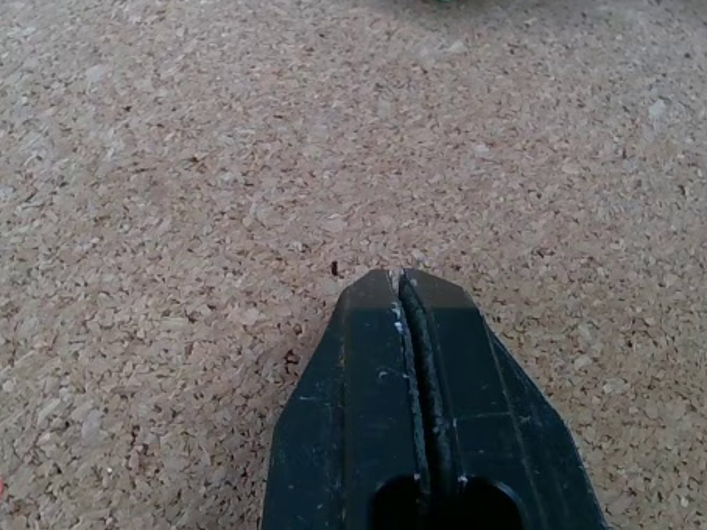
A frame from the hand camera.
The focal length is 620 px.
Given pixel (542, 44) and pixel (583, 276), return the one farther from the camera. Tell me briefly.
Answer:
Pixel (542, 44).
Judging by depth only, is pixel (97, 72) nearer to the viewer than pixel (61, 189)?
Answer:
no
how far away is pixel (134, 156) from the camera in this shot
Use m. Tell me briefly.
Answer:
0.124 metres or so.
Between pixel (349, 133) and pixel (55, 393), which is further from where the shot was taken? Answer in a sentence.
Answer:
Pixel (349, 133) is farther.
Q: distance between pixel (97, 72) and pixel (61, 189) (m)? Tell me briefly.
Answer:
approx 0.037 metres
Give me the direct distance from pixel (542, 44) to pixel (134, 156). Use m. Answer in a sentence.
Answer:
They're about 0.105 metres apart.
